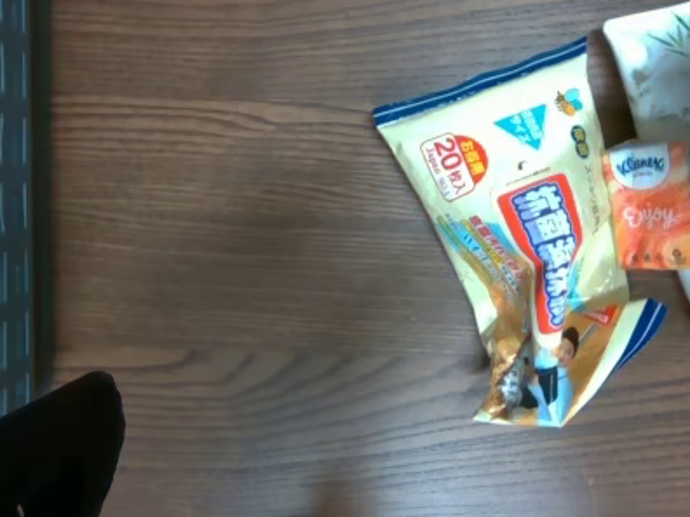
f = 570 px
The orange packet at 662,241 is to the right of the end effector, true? Yes.
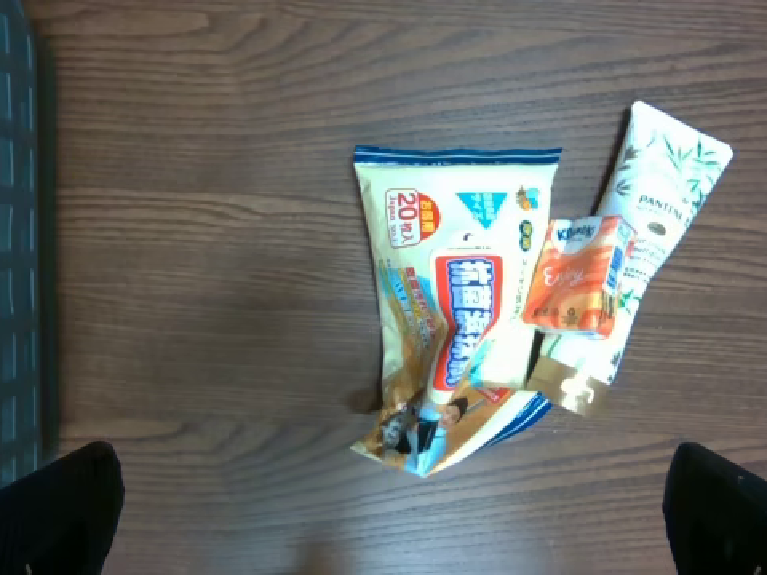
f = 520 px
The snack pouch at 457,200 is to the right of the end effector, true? Yes.
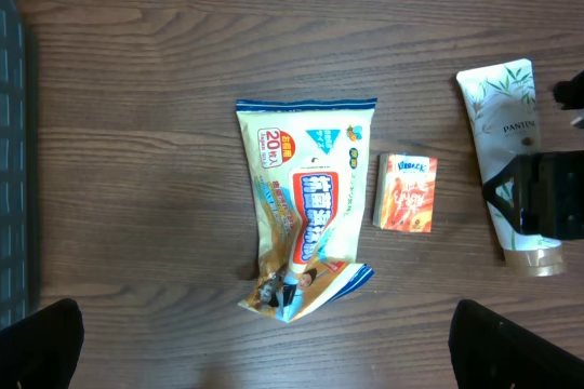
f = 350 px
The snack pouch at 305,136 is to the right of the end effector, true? Yes.
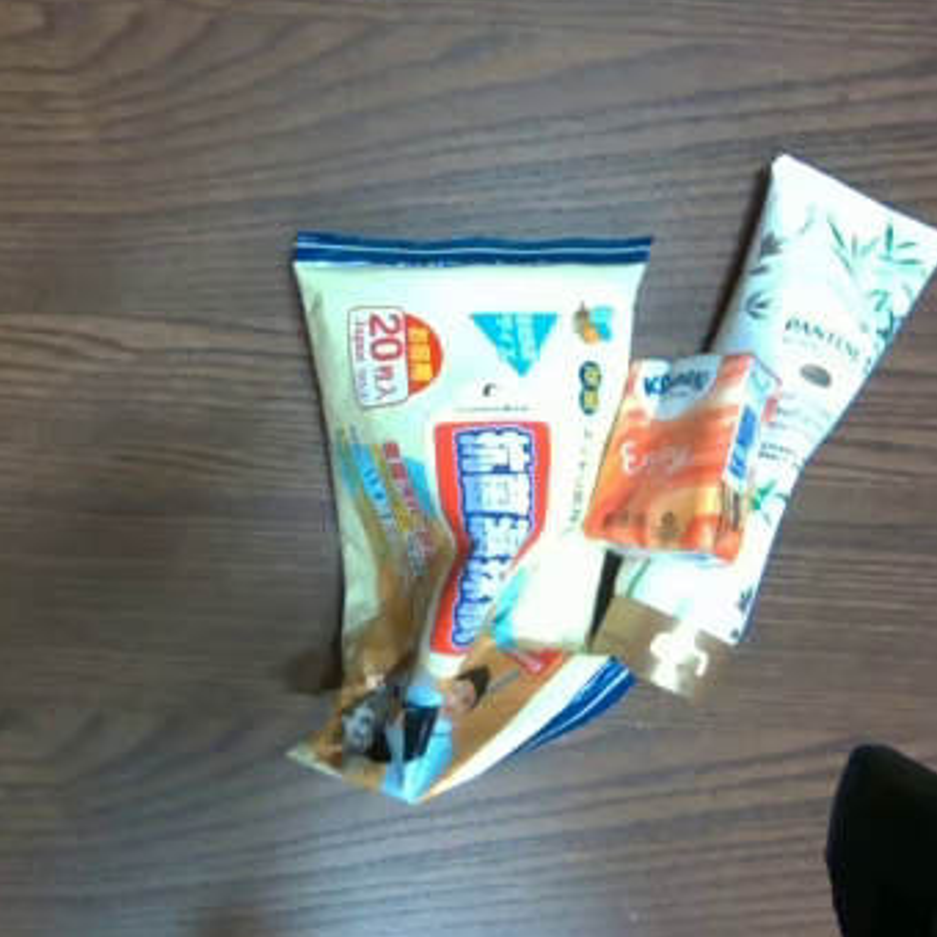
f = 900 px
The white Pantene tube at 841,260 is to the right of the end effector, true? Yes.
